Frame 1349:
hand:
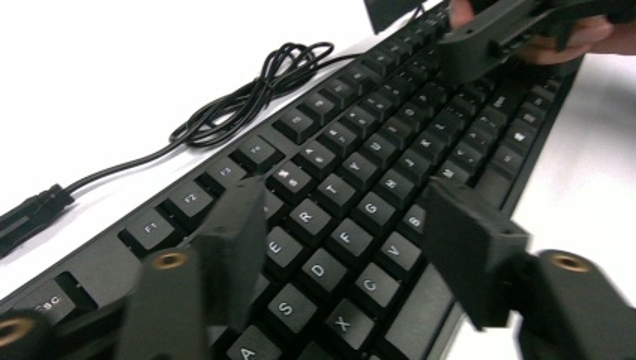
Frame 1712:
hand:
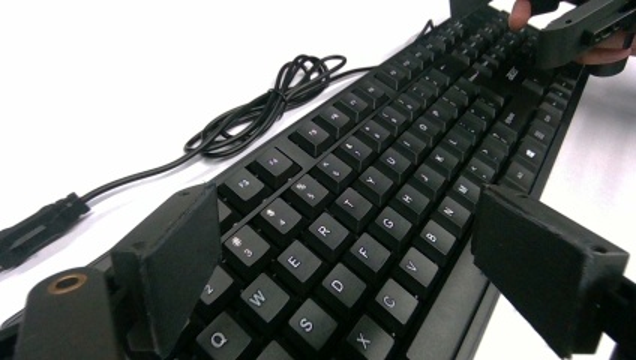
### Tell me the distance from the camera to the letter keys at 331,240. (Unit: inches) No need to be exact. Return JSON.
{"result_in": 5}

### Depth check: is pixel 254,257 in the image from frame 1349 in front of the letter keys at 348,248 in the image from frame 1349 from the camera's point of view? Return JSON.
{"result": true}

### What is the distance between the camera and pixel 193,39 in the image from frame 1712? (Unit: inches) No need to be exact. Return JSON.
{"result_in": 10}

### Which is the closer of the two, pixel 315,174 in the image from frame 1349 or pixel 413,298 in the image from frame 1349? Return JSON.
{"result": "pixel 413,298 in the image from frame 1349"}

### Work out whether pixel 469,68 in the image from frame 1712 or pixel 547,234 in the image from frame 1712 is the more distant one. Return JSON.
{"result": "pixel 469,68 in the image from frame 1712"}

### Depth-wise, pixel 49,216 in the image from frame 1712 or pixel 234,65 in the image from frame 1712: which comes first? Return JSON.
{"result": "pixel 49,216 in the image from frame 1712"}

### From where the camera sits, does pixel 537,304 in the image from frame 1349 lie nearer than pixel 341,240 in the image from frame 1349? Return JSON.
{"result": true}

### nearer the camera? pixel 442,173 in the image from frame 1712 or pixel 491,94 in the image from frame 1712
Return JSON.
{"result": "pixel 442,173 in the image from frame 1712"}

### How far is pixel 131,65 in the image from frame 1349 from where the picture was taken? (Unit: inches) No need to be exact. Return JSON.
{"result_in": 8}

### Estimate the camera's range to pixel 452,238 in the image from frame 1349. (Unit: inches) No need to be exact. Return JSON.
{"result_in": 3}

